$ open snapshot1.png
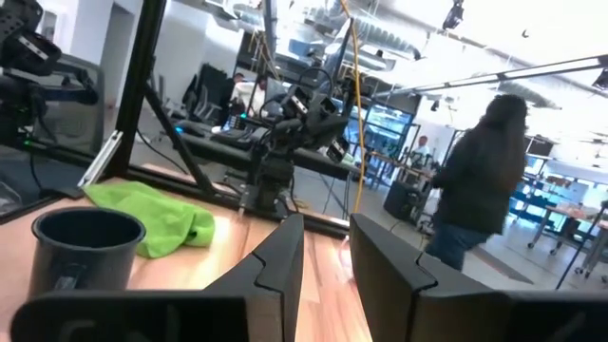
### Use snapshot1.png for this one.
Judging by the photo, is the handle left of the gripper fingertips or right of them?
left

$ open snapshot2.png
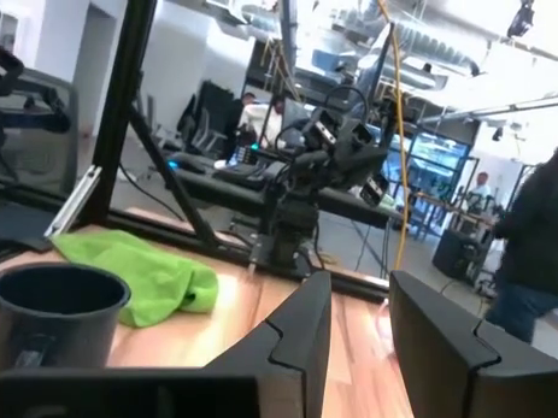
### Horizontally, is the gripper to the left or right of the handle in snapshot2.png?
right

